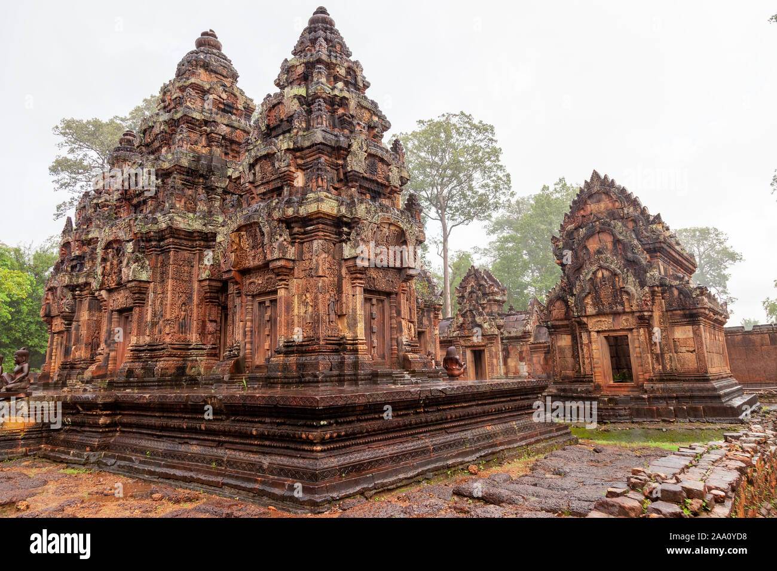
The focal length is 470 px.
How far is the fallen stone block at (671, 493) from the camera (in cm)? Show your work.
Opposite edges: (659, 493), (686, 494)
Physical size: about 21.9 cm
Size in the image = sqrt((686 - 659)^2 + (494 - 493)^2) = 27 px
Distance = focal length * physical size / size in the image = 470 * 21.9 / 27 = 381.2 cm
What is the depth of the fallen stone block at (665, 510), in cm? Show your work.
Opposite edges: (646, 507), (683, 514)
Physical size: about 29.2 cm
Size in the image = sqrt((683 - 646)^2 + (514 - 507)^2) = 38 px
Distance = focal length * physical size / size in the image = 470 * 29.2 / 38 = 361.2 cm
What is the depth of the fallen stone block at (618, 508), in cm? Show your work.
Opposite edges: (594, 505), (643, 508)
Physical size: about 37.7 cm
Size in the image = sqrt((643 - 594)^2 + (508 - 505)^2) = 49 px
Distance = focal length * physical size / size in the image = 470 * 37.7 / 49 = 361.6 cm
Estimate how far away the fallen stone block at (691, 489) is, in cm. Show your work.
Opposite edges: (679, 485), (705, 485)
Physical size: about 21.7 cm
Size in the image = 705 - 679 = 26 px
Distance = focal length * physical size / size in the image = 470 * 21.7 / 26 = 392.3 cm
